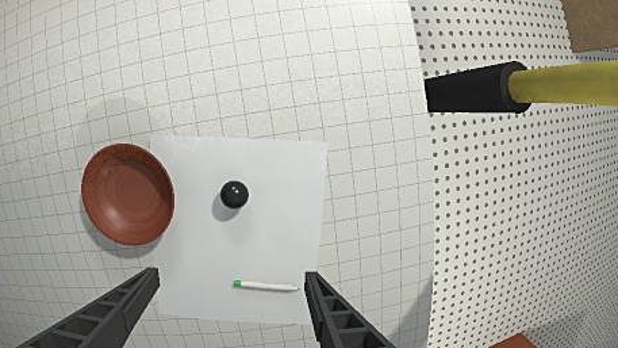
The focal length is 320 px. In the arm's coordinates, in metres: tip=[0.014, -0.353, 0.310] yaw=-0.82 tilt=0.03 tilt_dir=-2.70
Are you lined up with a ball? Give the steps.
Ball: at (234, 194)
Spot straight below the gripper: (254, 170)
Offset right in the picture ≈ -0.025 m
Offset up in the picture ≈ -0.026 m
Picture right, in the arm's axes = (cos(yaw), sin(yaw)) = (cos(-0.82), sin(-0.82)) = (0.682, -0.731)
Picture up, in the arm's axes = (-sin(yaw), cos(yaw)) = (0.731, 0.682)
Move = offset right × picture right + offset up × picture up = -0.025 × (0.682, -0.731) + (-0.026) × (0.731, 0.682) = (-0.036, 0.001) m
New position = tip + move = (0.014, -0.353) + (-0.036, 0.001) = (-0.022, -0.352) m
Distance to move = √((-0.036)² + 0.001²) = 0.036 m
Lined up (within 0.02 m)? 0.036 ≥ 0.02, so no
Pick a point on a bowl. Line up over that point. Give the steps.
Bowl: at (127, 194)
Spot straight below the gripper: (254, 170)
Offset right in the picture ≈ -0.195 m
Offset up in the picture ≈ -0.039 m
Picture right, in the arm's axes = (cos(yaw), sin(yaw)) = (cos(-0.82), sin(-0.82)) = (0.682, -0.731)
Picture up, in the arm's axes = (-sin(yaw), cos(yaw)) = (0.731, 0.682)
Move = offset right × picture right + offset up × picture up = -0.195 × (0.682, -0.731) + (-0.039) × (0.731, 0.682) = (-0.161, 0.116) m
New position = tip + move = (0.014, -0.353) + (-0.161, 0.116) = (-0.147, -0.237) m
Distance to move = √((-0.161)² + 0.116²) = 0.198 m
Lined up before moving (within 0.02 m)? 0.198 ≥ 0.02, so no
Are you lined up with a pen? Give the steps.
Pen: at (265, 286)
Spot straight below the gripper: (254, 170)
Offset right in the picture ≈ 0.017 m
Offset up in the picture ≈ -0.180 m
Picture right, in the arm's axes = (cos(yaw), sin(yaw)) = (cos(-0.82), sin(-0.82)) = (0.682, -0.731)
Picture up, in the arm's axes = (-sin(yaw), cos(yaw)) = (0.731, 0.682)
Move = offset right × picture right + offset up × picture up = 0.017 × (0.682, -0.731) + (-0.180) × (0.731, 0.682) = (-0.120, -0.135) m
New position = tip + move = (0.014, -0.353) + (-0.120, -0.135) = (-0.106, -0.488) m
Distance to move = √((-0.120)² + (-0.135)²) = 0.181 m
Lined up (within 0.02 m)? 0.181 ≥ 0.02, so no
